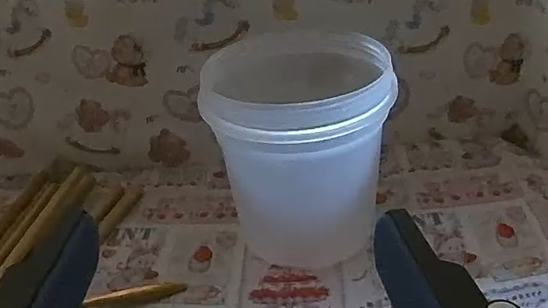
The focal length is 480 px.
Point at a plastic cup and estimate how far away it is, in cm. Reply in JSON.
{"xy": [299, 157], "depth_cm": 20.4}
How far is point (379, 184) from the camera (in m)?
0.30
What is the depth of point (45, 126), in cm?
33.0
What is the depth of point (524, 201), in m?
0.26
